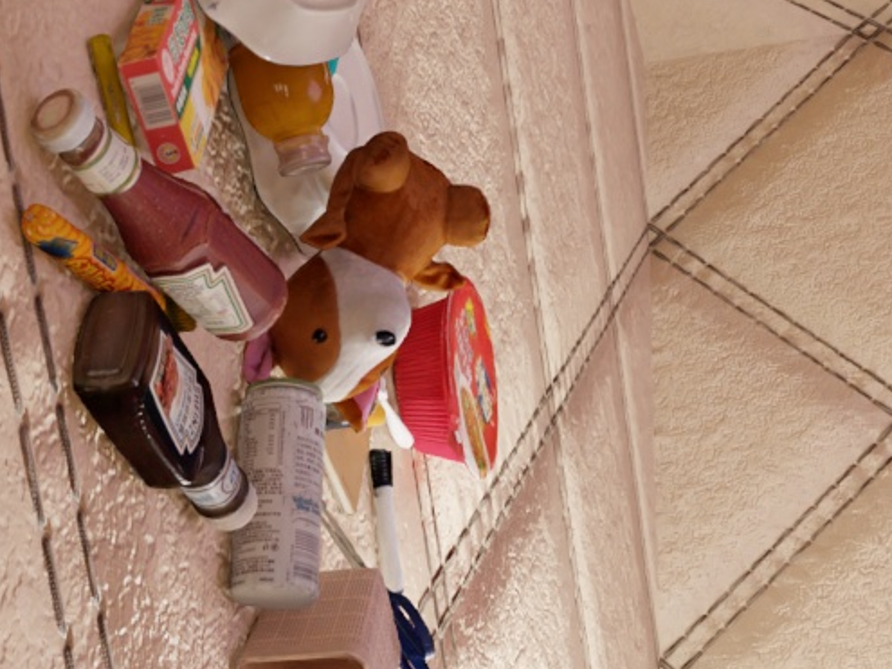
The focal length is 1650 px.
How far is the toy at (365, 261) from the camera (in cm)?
115.3
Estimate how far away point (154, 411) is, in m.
0.940
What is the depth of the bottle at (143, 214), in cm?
93.8
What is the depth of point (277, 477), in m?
1.065
